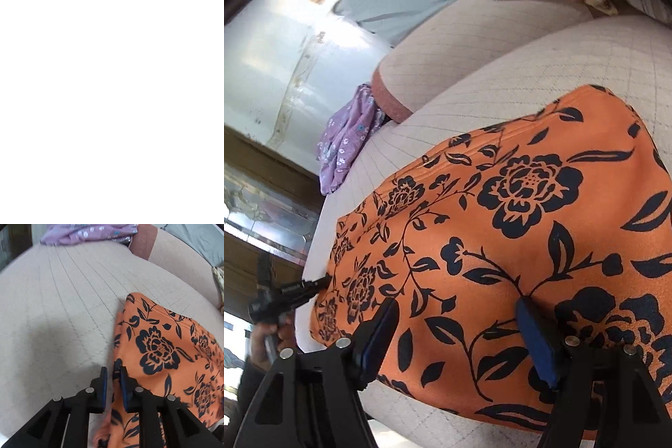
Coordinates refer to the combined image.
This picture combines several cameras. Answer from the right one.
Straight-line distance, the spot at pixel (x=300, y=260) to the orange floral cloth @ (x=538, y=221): 1.37m.
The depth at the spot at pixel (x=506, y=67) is 0.34m.
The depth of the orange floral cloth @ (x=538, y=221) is 0.12m.
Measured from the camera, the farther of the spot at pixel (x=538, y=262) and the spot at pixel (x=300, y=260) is the spot at pixel (x=300, y=260).
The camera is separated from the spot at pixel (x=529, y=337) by 0.08m.
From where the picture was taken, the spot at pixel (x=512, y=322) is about 0.10m away.
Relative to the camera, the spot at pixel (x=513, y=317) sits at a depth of 0.10m.
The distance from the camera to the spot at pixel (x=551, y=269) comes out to 0.10m.
